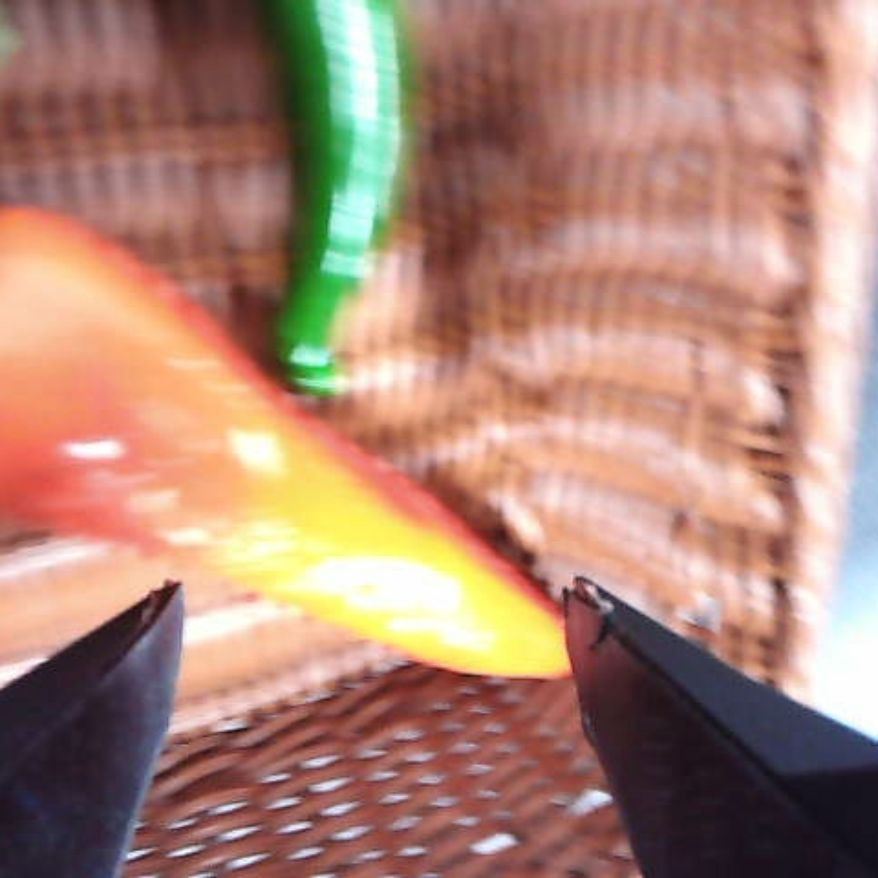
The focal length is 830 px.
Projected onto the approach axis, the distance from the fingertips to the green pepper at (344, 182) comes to 16 millimetres.
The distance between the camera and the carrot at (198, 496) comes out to 123 millimetres.
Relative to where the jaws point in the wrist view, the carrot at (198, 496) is 21 millimetres up.
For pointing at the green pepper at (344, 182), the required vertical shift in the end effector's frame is up.
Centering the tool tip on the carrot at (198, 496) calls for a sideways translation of 26 millimetres left.
